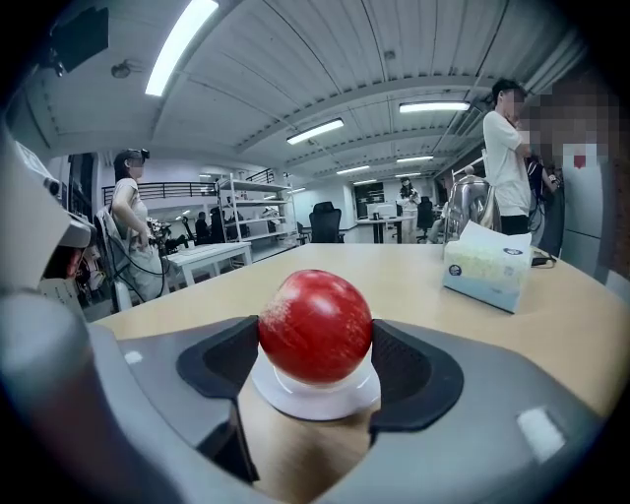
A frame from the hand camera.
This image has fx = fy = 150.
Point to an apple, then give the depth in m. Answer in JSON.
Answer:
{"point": [316, 326], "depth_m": 0.07}
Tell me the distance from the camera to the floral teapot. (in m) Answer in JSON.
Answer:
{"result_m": null}
